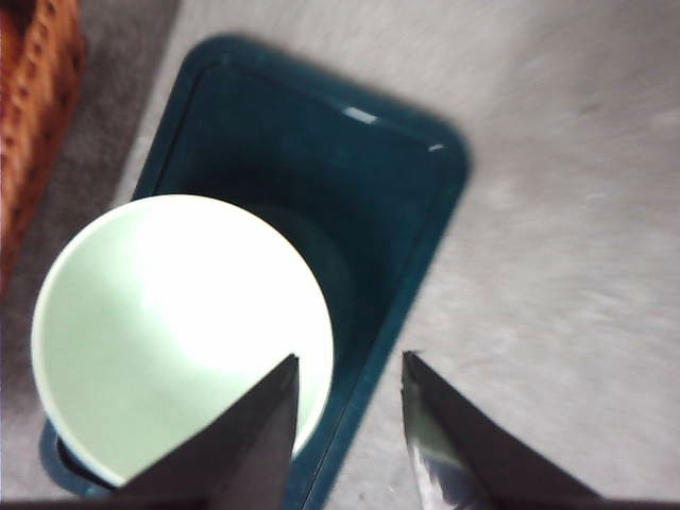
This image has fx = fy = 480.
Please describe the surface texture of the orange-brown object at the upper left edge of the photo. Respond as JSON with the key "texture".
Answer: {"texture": "woven"}
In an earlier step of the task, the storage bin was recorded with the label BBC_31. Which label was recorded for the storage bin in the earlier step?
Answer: The storage bin was recorded with the label BBC_31.
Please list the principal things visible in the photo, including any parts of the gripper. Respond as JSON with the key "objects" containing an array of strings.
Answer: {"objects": ["pale round dish", "dark teal tray", "orange-brown object at the left edge", "dark gripper fingers", "grey surface"]}
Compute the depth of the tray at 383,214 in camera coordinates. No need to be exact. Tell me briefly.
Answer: The z-distance from the camera to the tray at 383,214 is 254 mm.
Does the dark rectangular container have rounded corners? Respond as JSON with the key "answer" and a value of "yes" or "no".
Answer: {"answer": "yes"}
